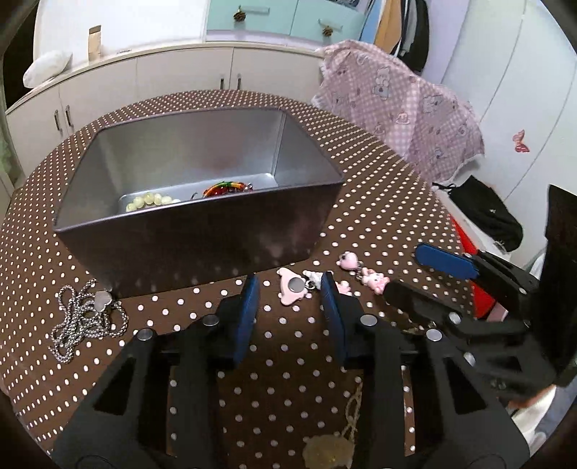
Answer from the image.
Pixel (x=367, y=331) appears at a camera distance of 6.9 cm.
Pixel (x=316, y=169) appears at a camera distance of 12.6 cm.
The camera sees pixel (x=467, y=242) at a depth of 69.9 cm.
Pixel (x=329, y=174) has a depth from the camera of 11.5 cm.
The distance from the camera to pixel (x=154, y=298) is 11.0 cm.
